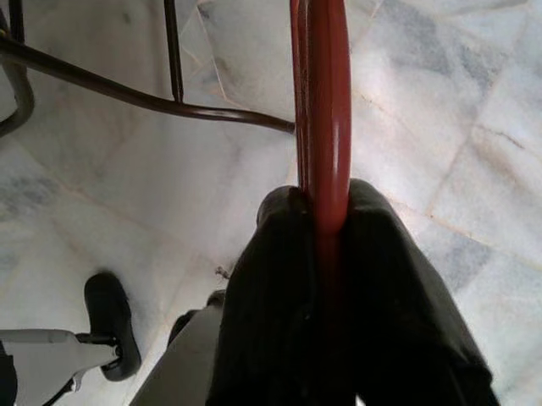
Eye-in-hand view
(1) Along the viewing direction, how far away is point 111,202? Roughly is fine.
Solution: Point 111,202 sits about 65 cm away.
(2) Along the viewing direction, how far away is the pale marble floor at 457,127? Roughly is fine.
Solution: The pale marble floor at 457,127 sits about 66 cm away.
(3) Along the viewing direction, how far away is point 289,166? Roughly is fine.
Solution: Point 289,166 sits about 65 cm away.
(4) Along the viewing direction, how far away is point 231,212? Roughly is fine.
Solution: Point 231,212 sits about 64 cm away.
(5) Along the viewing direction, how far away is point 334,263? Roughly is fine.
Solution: Point 334,263 sits about 7 cm away.
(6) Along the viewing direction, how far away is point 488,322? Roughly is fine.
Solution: Point 488,322 sits about 63 cm away.
